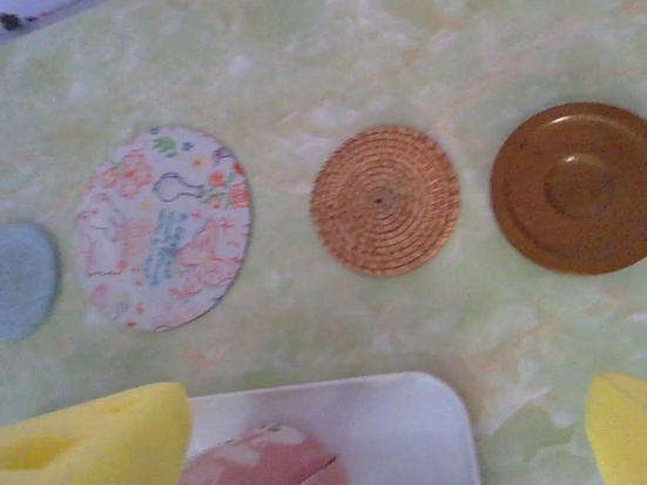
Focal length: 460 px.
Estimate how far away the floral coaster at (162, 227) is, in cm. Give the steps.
Actual size ~ 17.3 cm
Edge pixels: (163, 127), (163, 330)
Size in pixels = 330 - 127 = 203 px
Distance from the camera = focal length * actual size / size in pixels = 460 * 17.3 / 203 = 39.2 cm
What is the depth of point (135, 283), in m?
0.379
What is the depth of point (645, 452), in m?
0.073
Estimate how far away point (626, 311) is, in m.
0.269
